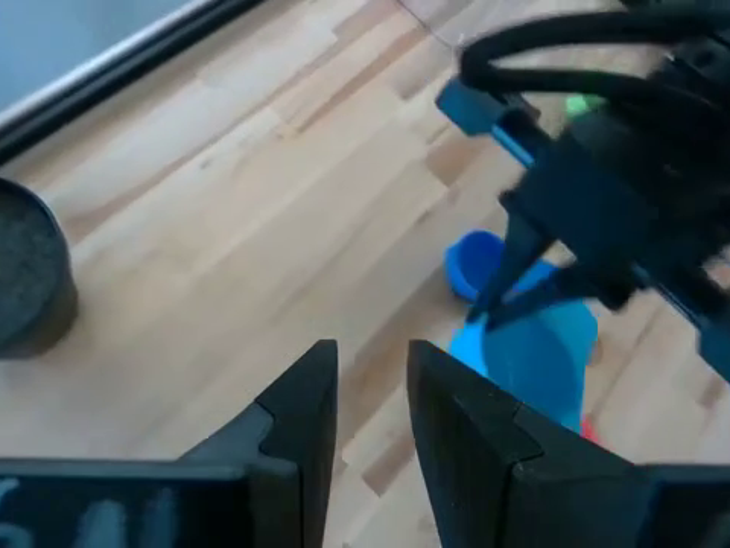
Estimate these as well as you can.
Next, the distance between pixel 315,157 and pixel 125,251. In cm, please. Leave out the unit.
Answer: 18.8
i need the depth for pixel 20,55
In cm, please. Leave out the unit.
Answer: 125.5
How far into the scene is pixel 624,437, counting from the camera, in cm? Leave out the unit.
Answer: 43.5
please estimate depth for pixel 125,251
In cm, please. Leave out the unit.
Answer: 39.2
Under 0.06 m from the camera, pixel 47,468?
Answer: Yes
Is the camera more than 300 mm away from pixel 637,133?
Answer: No
